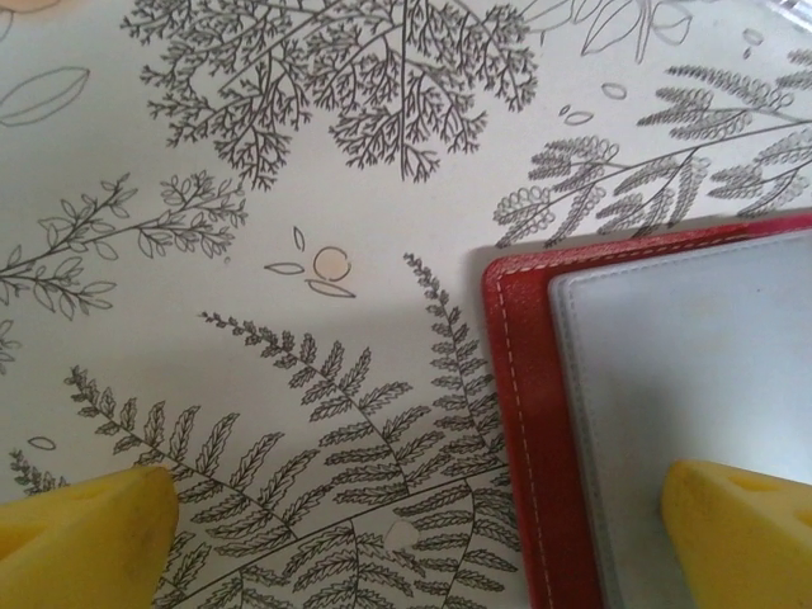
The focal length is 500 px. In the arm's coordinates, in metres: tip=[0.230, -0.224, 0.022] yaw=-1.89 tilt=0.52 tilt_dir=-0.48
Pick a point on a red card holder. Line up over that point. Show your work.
Red card holder: at (553, 523)
Where the gripper would land: (415, 473)
Error right in the image ≈ 0.027 m
Error up in the image ≈ -0.010 m
Image right, in the arm's axes = (cos(yaw), sin(yaw)) = (cos(-1.89), sin(-1.89)) = (-0.314, -0.949)
Image up, in the arm's axes = (-sin(yaw), cos(yaw)) = (0.949, -0.314)
Move = error right × image right + error up × image up = 0.027 × (-0.314, -0.949) + (-0.010) × (0.949, -0.314) = (-0.018, -0.022) m
New position = tip + move = (0.230, -0.224) + (-0.018, -0.022) = (0.212, -0.246) m
Distance to move = √((-0.018)² + (-0.022)²) = 0.028 m
Lined up before moving (within 0.02 m)? 0.028 ≥ 0.02, so no
